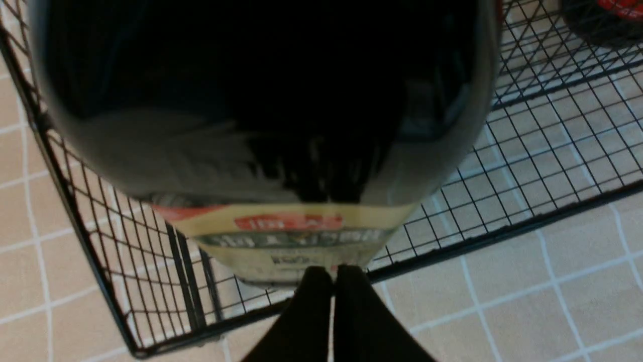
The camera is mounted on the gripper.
viewer distance to the spot at 475,278: 26.3 cm
the spot at 212,290 range from camera: 25.9 cm
how much farther the spot at 13,94 is than the spot at 83,340: 4.7 cm
the spot at 469,289 camera range: 26.1 cm
spatial distance the spot at 469,289 to the spot at 83,340: 21.8 cm
camera depth of the spot at 196,296: 25.8 cm
the spot at 212,290 to the spot at 475,278 straight line: 15.1 cm
